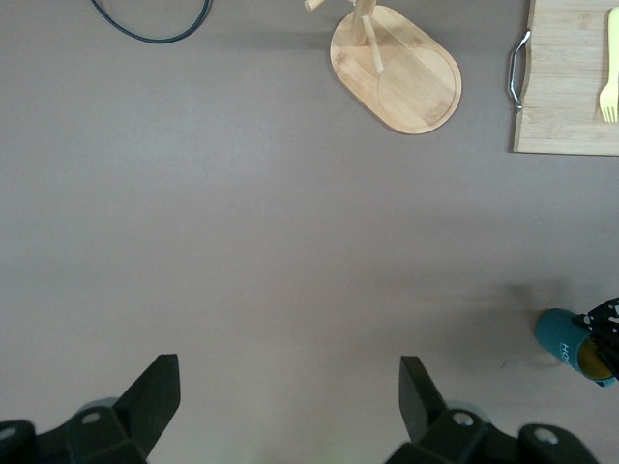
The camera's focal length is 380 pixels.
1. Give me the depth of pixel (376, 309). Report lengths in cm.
63.8 centimetres
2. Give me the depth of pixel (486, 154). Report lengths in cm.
59.2 centimetres
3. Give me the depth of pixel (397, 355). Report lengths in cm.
65.0 centimetres
